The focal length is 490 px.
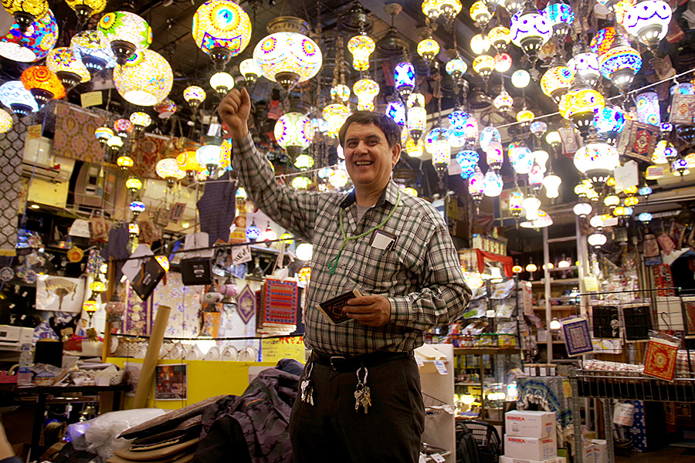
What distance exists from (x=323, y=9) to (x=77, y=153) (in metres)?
4.25

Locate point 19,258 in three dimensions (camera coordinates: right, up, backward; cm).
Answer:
(-538, -45, -796)

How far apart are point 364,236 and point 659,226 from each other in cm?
916

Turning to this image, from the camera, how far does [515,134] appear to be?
6730mm

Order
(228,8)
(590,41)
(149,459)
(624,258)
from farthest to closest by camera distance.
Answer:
(624,258) > (590,41) > (228,8) > (149,459)

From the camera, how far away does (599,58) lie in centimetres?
389

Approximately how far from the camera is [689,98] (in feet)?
15.5

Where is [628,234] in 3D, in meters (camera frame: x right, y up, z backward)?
(5.32, -0.07, -9.19)

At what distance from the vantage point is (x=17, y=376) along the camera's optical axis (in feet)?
12.2

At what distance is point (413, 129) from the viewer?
4805mm

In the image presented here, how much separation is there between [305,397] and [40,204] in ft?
25.5

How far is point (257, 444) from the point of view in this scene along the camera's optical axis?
233 centimetres

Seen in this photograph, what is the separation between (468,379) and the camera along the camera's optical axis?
6539 millimetres

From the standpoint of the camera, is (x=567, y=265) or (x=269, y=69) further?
(x=567, y=265)

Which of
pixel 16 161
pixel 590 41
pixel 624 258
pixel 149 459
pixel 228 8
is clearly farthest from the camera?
pixel 624 258

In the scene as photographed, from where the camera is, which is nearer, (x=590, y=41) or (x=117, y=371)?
(x=117, y=371)

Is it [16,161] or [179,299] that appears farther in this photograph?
[179,299]

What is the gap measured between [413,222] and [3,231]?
13.2 feet

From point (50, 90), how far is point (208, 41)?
6.26 feet

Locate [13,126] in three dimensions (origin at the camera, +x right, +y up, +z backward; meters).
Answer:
(-3.02, 0.95, -4.40)

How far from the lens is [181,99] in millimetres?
8352

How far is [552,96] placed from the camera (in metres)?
3.99

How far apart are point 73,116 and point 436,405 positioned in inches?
266
